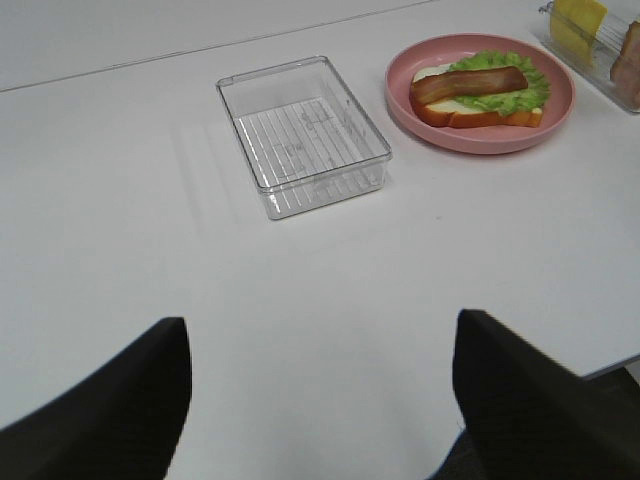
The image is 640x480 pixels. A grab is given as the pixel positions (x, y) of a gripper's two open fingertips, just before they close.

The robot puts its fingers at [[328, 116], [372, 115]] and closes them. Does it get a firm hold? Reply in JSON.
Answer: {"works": true}

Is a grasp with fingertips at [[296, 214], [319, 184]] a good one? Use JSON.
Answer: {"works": false, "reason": "slips"}

